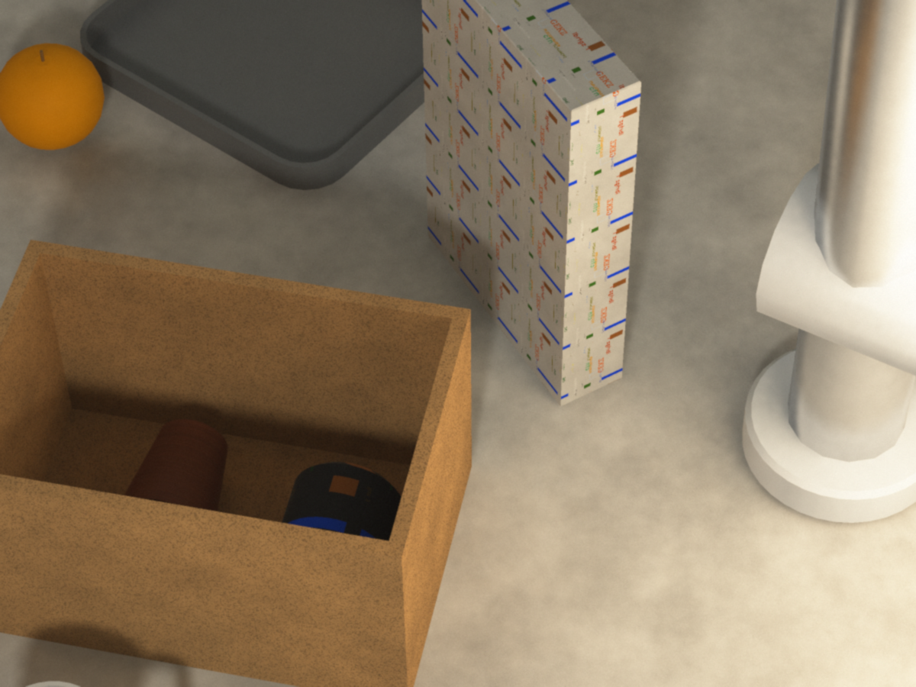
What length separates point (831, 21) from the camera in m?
2.06

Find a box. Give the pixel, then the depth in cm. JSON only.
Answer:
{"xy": [534, 178], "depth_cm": 167.6}

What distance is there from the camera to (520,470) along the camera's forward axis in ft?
5.81

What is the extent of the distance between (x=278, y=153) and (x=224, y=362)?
0.949 ft

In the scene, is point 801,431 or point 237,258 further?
point 237,258

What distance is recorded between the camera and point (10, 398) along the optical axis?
5.459ft

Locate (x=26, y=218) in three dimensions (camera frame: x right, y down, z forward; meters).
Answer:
(-0.329, -0.095, 1.928)

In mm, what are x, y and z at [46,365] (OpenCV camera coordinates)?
(-282, 15, 1732)

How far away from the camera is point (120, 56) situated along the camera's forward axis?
6.680 ft

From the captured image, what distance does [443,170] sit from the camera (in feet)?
5.99

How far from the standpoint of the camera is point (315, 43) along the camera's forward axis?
2.04 meters

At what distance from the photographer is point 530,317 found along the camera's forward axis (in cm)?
178.8

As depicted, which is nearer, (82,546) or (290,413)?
(82,546)

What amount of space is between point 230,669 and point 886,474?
46.3 centimetres

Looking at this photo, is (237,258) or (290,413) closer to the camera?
(290,413)

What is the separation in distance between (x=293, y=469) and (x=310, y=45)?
16.83 inches

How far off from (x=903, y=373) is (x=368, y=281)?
1.393 feet

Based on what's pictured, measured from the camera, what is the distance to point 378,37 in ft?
6.72
